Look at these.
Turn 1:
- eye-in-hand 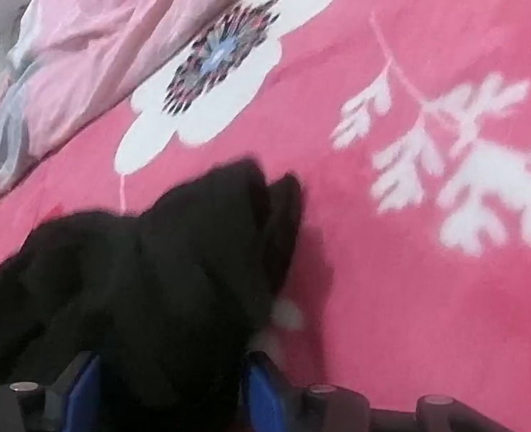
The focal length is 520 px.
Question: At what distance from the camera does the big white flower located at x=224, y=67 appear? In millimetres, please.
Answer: 416

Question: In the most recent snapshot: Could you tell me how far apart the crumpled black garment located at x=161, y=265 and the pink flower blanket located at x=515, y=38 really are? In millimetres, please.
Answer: 171

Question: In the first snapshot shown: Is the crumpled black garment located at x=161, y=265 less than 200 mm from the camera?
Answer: Yep

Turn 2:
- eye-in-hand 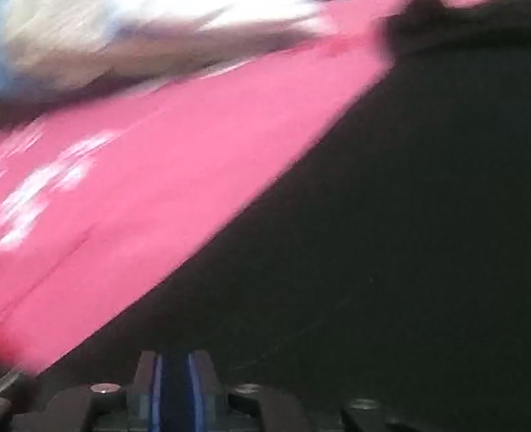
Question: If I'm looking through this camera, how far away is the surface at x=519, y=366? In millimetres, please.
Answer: 168

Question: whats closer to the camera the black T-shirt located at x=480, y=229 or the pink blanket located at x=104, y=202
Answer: black T-shirt

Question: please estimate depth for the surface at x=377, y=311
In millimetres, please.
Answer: 210

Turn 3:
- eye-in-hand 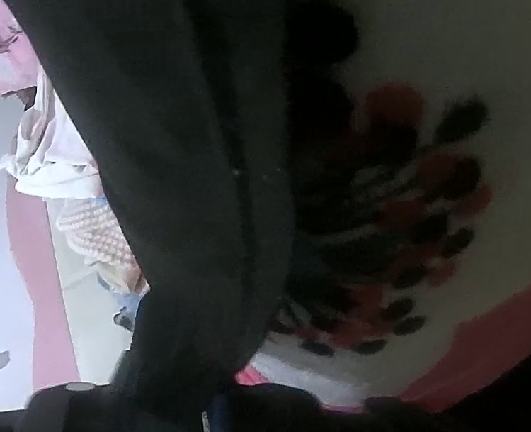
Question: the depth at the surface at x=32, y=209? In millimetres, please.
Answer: 1600

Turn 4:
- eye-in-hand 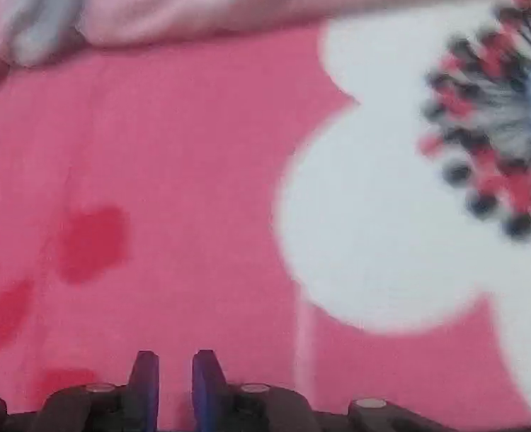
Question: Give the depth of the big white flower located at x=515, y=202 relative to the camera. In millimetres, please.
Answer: 173

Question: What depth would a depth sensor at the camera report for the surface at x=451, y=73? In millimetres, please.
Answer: 218

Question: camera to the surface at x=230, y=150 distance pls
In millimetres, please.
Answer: 256

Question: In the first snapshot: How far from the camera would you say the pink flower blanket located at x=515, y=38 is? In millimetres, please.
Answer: 198

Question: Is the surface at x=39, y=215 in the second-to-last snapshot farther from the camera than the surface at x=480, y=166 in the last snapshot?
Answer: Yep

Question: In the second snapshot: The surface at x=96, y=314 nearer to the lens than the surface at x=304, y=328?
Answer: Nope

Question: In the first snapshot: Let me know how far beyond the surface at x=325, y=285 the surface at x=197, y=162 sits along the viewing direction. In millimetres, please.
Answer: 152

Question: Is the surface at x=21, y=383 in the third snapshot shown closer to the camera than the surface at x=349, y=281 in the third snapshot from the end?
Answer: Nope

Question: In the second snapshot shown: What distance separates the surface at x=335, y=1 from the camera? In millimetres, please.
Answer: 667

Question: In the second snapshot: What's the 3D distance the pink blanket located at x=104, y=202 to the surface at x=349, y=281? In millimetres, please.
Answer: 196

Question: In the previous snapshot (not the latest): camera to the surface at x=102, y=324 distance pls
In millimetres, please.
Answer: 1317

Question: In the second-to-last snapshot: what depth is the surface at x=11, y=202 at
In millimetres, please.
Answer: 1654

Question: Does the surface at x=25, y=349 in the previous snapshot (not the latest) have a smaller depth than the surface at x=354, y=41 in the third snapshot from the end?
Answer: Nope

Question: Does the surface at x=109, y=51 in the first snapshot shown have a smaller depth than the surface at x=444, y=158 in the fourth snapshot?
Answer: Nope

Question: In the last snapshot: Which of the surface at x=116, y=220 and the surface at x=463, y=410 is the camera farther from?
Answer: surface at x=116, y=220

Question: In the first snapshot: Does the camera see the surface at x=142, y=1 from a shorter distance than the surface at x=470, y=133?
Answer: Nope

